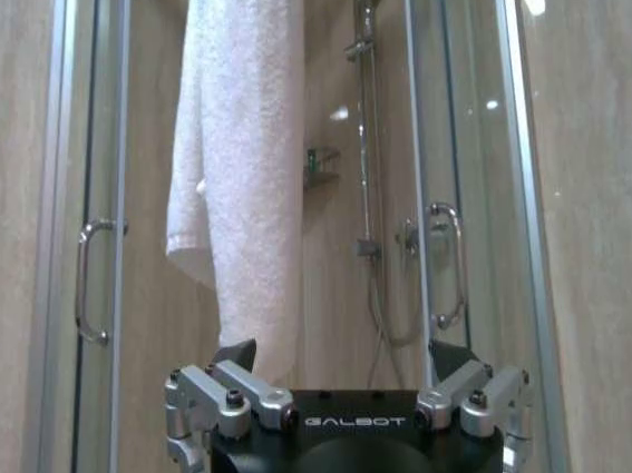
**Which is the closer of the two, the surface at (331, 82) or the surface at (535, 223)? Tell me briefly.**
The surface at (535, 223) is the nearer one.

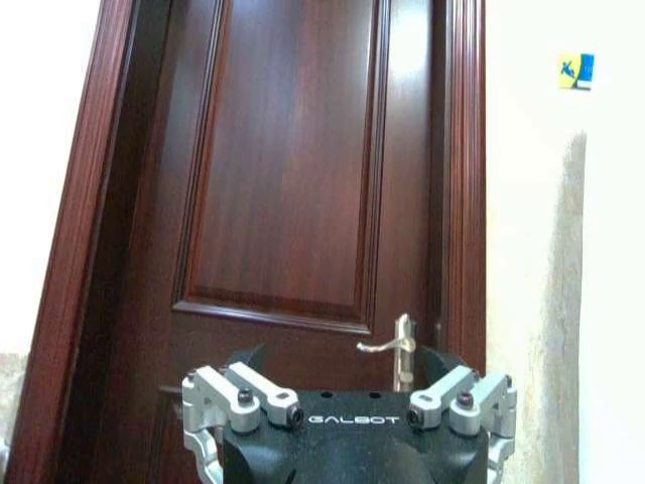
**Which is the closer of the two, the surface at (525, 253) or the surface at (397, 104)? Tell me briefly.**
The surface at (525, 253) is the nearer one.

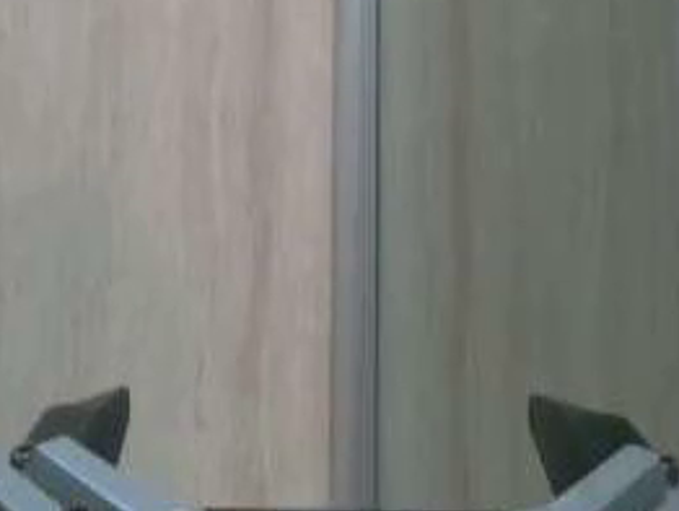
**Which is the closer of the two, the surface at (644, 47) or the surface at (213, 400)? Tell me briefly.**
The surface at (644, 47) is the nearer one.

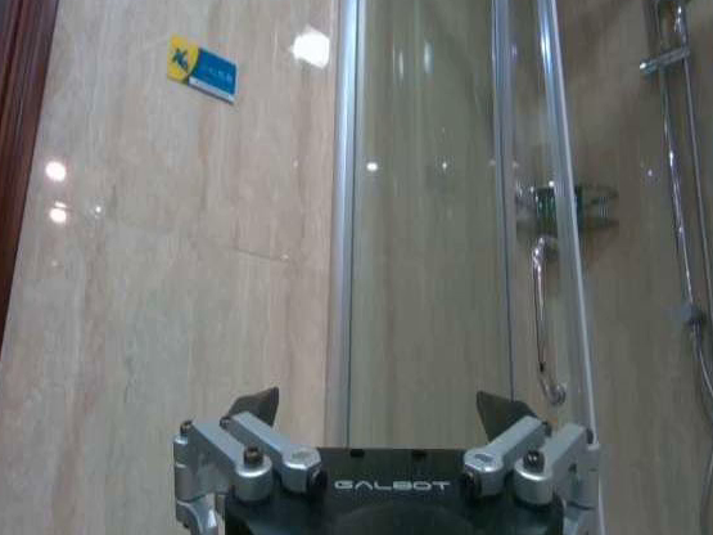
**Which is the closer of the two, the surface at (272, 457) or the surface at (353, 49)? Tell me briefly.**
The surface at (272, 457) is the nearer one.

